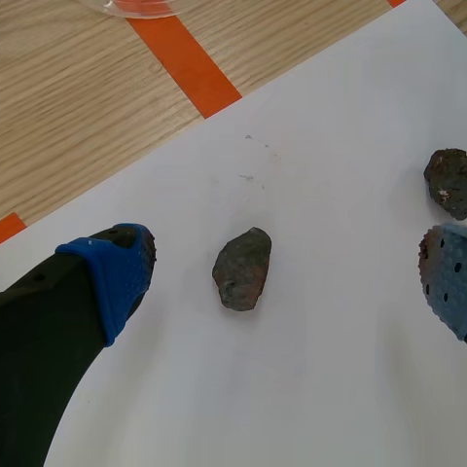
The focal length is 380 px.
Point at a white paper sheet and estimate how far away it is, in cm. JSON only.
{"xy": [343, 374], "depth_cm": 14.1}
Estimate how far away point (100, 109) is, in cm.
15.7
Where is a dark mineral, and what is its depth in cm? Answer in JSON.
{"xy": [242, 263], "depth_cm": 12.9}
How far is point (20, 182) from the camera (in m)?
0.145
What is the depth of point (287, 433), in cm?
13.4
